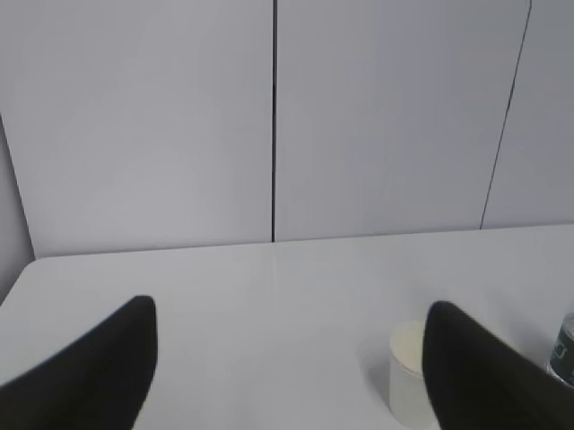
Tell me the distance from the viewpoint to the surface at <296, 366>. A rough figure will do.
About 53 cm.
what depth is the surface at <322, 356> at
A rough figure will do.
54 cm from the camera.
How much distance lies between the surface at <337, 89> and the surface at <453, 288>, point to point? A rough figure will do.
Just about 35 cm.
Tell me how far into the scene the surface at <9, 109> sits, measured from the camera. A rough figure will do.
Maybe 64 cm.
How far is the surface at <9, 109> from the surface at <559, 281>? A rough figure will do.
I'd say 86 cm.
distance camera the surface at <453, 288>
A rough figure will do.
The camera is 67 cm from the surface at <453, 288>.
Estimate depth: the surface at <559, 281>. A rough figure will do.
Approximately 69 cm.
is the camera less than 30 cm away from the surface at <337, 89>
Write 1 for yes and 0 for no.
0
